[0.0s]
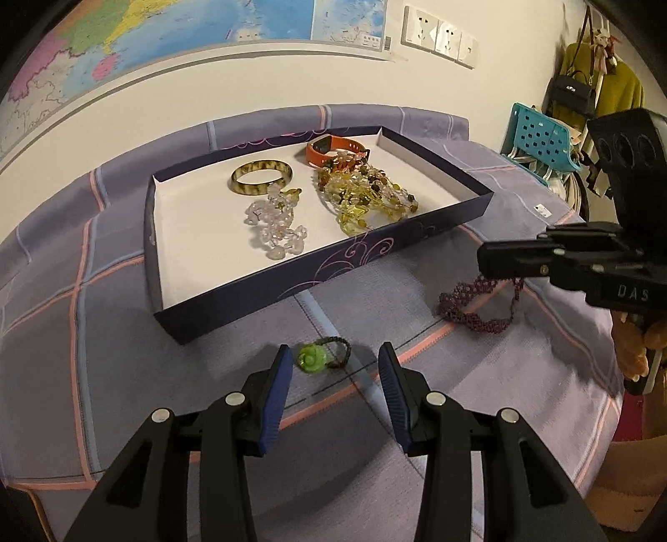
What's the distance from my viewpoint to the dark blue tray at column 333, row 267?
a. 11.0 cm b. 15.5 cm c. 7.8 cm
b.
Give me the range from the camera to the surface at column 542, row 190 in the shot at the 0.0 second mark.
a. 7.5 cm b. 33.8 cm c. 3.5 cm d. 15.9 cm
b.
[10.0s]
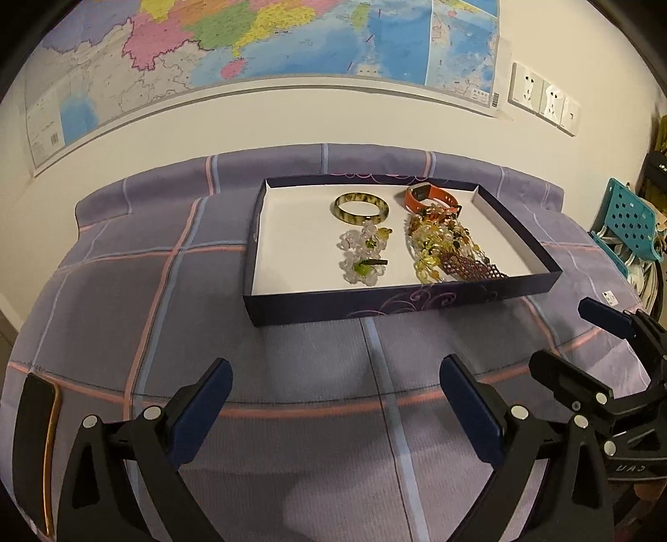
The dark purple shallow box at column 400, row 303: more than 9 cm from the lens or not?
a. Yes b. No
a.
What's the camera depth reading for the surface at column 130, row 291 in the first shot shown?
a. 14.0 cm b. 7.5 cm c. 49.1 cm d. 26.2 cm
a.
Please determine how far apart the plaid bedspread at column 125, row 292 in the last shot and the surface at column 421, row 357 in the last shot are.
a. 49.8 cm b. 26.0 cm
b.
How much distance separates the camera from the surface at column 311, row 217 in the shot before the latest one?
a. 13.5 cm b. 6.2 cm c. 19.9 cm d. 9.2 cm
c.
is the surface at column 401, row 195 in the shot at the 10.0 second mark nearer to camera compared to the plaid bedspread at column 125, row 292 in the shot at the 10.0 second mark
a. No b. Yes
a.
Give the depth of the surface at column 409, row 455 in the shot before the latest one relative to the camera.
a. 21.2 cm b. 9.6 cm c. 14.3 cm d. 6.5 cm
d.
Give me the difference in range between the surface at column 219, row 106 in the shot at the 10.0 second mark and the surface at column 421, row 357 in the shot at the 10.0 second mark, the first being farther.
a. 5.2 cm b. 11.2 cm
b.
